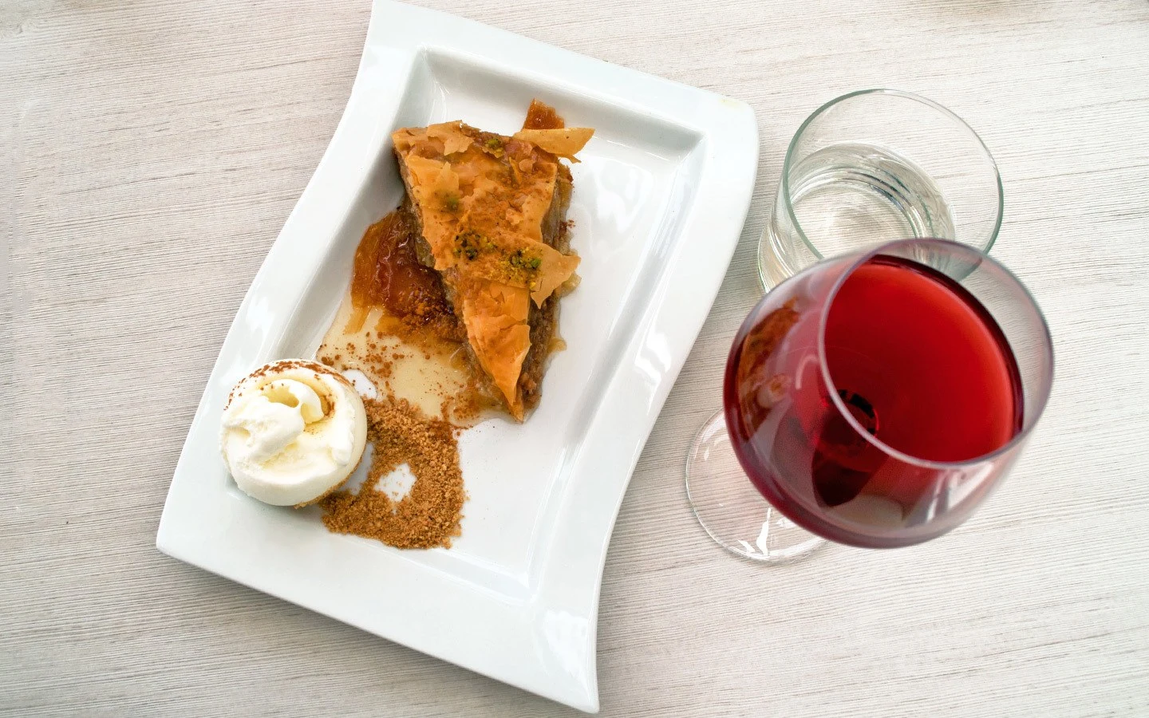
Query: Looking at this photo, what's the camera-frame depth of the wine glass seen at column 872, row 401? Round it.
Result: about 31 cm
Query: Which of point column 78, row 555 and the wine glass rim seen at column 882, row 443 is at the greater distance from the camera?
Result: point column 78, row 555
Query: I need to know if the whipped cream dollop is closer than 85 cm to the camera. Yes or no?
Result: yes
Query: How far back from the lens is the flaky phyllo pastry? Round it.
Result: about 42 cm
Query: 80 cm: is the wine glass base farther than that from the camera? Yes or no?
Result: no
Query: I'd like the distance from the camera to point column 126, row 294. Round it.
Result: about 46 cm
